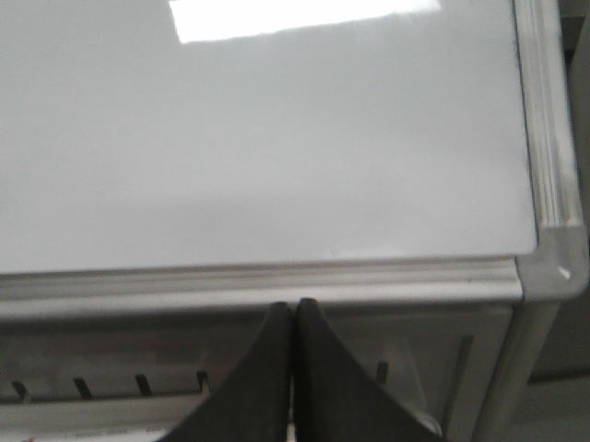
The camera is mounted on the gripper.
Operator: Could you tell me how far apart the spot at x=127, y=126 and the ledge at pixel x=277, y=281 really are, in centimetres? Round it.
Robot: 9 cm.
Operator: What's the distance from my viewpoint to the ledge at pixel x=277, y=281, in centimetres? Round it.
Robot: 19 cm.
Operator: What's the distance from my viewpoint to the spot at x=141, y=310, in centimetres? Round it.
Robot: 19 cm.
